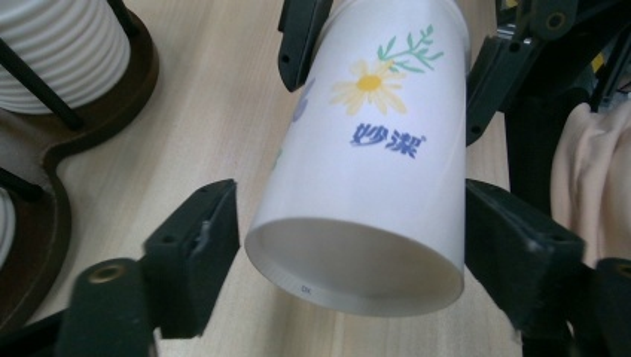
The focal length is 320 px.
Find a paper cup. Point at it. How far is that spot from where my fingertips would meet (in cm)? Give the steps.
Where the fingertips would meet: at (343, 200), depth ≈ 11.4 cm
Paper cup: at (356, 237), depth ≈ 7.1 cm
Ahead = object depth − fingertip depth = 7.1 − 11.4 = -4.3 cm
Right of the fingertips ≈ -0.1 cm
Down from the fingertips ≈ 0.5 cm
Straight-line distance = √(ahead² + right² + down²) = √((-4.3)² + (-0.1)² + 0.5²) = 4.3 cm
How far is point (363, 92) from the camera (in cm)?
8.1
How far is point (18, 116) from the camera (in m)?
0.157
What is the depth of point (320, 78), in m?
0.092
